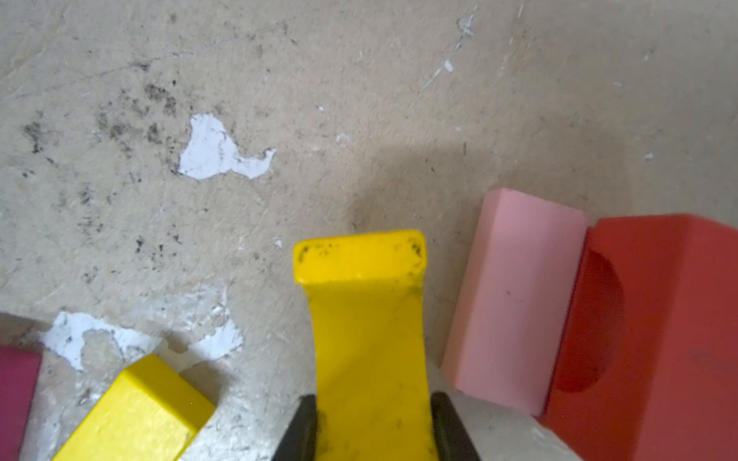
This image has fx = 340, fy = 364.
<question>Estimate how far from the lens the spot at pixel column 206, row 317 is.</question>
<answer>0.115 meters</answer>
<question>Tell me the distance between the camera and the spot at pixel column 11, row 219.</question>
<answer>0.112 meters</answer>
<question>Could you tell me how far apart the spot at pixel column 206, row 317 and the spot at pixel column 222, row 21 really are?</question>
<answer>0.095 meters</answer>
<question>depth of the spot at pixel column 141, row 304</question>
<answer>0.114 meters</answer>
